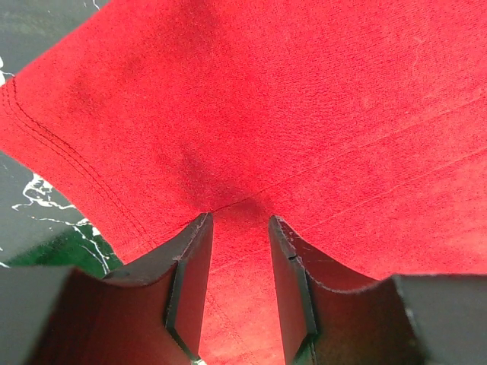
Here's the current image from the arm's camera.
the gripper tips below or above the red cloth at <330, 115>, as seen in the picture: below
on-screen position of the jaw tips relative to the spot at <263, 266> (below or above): above
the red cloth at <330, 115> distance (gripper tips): 2.6 inches
